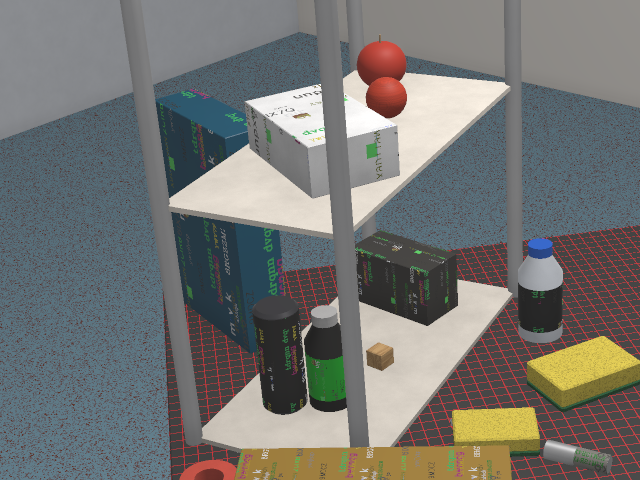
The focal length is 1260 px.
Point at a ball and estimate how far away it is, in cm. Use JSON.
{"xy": [386, 97], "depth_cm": 146.0}
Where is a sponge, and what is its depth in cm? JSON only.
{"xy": [498, 429], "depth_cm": 137.9}
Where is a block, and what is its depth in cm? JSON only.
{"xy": [380, 356], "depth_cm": 152.8}
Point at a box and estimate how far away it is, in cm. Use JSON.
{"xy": [302, 144], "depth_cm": 128.5}
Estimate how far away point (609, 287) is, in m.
1.693
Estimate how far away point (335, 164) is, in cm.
117.4
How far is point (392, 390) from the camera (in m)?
1.498
